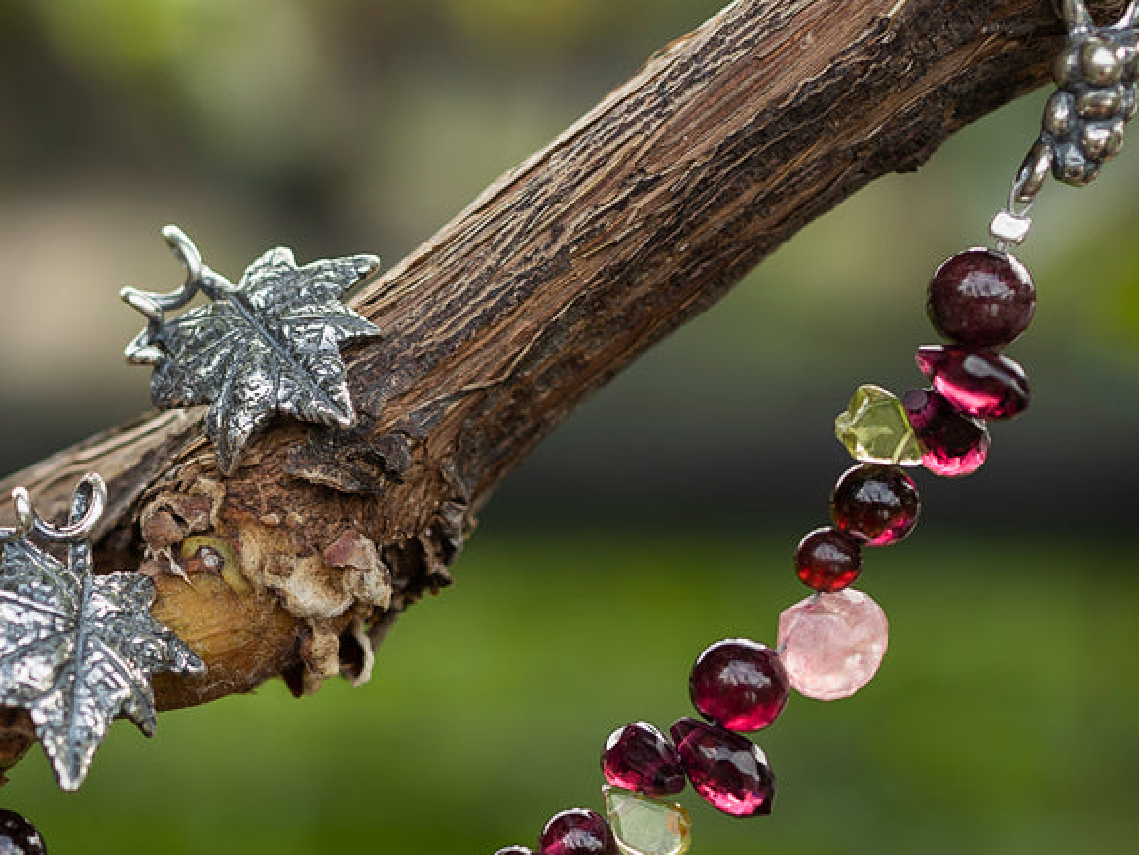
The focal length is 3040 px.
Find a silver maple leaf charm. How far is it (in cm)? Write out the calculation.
Pixel: (63, 631)
Opposite edges: (18, 491), (86, 778)
Apparent size = sqrt((86 - 18)^2 + (778 - 491)^2) = 295 px
True size ≈ 2.0 cm
Depth = focal length * true size / apparent size = 3040 * 2.0 / 295 = 20.6 cm
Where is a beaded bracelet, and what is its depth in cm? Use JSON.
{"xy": [143, 645], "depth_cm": 21.1}
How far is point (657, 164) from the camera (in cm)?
21.5
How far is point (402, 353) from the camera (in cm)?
21.9
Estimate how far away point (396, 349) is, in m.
0.220
